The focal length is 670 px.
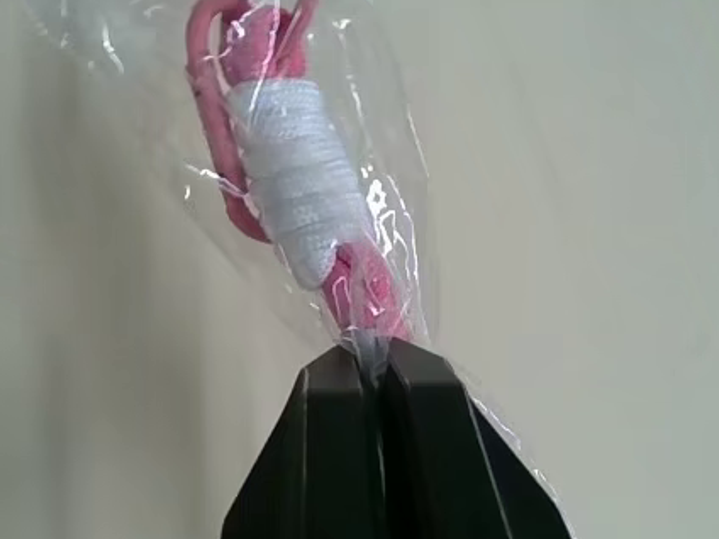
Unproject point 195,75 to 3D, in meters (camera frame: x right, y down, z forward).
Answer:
(-0.025, -0.030, 0.104)

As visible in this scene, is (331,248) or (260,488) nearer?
(260,488)

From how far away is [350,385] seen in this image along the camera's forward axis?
0.077 m

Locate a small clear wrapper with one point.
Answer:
[297,155]

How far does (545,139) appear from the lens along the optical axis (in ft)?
0.902

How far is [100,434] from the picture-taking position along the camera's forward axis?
141 millimetres

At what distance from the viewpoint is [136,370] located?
0.148 metres

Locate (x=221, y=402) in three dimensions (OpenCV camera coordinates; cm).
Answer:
(-3.3, 3.2, 15.9)

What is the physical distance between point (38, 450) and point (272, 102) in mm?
87

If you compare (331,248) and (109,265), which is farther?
(109,265)

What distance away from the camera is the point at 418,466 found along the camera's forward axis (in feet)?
0.217

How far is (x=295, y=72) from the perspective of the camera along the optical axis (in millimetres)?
109

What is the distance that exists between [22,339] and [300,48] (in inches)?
3.21

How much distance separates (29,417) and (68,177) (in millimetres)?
51

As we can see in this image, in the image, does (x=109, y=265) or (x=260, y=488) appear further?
(x=109, y=265)

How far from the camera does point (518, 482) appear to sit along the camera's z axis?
0.067 metres

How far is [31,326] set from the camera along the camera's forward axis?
136 mm

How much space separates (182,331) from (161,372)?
0.011 m
